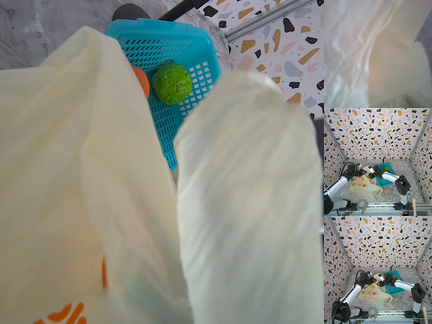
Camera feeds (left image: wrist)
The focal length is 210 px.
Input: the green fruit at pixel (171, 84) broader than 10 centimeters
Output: Nope.
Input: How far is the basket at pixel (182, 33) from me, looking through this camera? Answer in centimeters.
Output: 32.7 centimeters.
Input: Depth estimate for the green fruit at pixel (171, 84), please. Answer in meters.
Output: 0.380 meters.
